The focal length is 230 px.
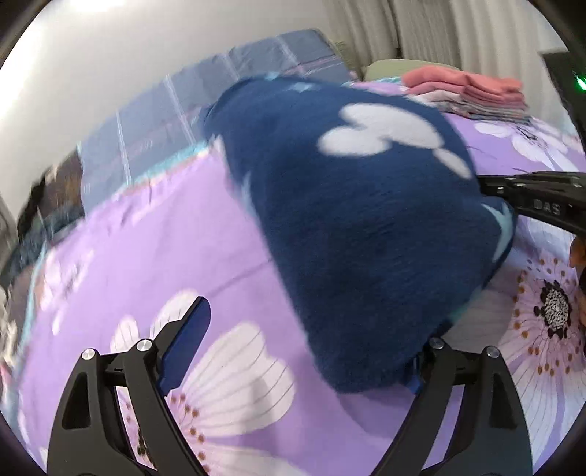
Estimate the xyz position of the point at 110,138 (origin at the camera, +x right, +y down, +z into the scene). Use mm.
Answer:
(-858, -475, 737)

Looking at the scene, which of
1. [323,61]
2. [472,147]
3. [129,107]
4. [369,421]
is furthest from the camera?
[323,61]

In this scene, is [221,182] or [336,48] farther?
[336,48]

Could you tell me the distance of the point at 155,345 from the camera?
6.7 centimetres

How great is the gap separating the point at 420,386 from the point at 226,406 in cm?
11.1

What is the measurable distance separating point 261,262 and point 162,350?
123 mm

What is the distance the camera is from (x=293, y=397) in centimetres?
10.3

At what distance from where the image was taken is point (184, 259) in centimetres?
21.9

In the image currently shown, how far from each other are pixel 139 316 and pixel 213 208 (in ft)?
0.511

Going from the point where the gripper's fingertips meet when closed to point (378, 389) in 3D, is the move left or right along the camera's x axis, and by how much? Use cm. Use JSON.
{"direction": "right", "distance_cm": 4.7}

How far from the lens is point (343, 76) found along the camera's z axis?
911 mm

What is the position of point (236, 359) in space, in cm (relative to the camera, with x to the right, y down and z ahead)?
(-3.5, 7.9, 12.9)

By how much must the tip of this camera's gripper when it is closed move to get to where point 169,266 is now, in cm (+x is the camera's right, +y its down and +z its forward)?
(-13.0, -0.4, 8.8)

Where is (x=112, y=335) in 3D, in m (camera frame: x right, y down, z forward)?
(-0.189, 0.103, 0.167)

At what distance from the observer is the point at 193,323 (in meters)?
0.090

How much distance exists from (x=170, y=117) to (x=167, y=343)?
1032 millimetres

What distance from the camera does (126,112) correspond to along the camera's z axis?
2.462 feet

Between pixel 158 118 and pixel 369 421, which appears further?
pixel 158 118

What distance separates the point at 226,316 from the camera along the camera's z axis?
0.511ft

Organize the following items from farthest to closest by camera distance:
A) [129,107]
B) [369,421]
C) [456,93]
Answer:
[129,107] → [456,93] → [369,421]

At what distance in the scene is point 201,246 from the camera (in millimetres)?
224

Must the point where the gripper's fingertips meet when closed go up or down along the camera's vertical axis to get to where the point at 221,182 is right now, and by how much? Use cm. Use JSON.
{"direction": "up", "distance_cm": 11.6}

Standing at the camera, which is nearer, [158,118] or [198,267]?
[198,267]

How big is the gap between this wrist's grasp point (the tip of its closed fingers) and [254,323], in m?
0.037

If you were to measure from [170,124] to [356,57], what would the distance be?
121.6cm

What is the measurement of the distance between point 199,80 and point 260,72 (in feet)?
0.961

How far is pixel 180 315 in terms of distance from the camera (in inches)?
6.56
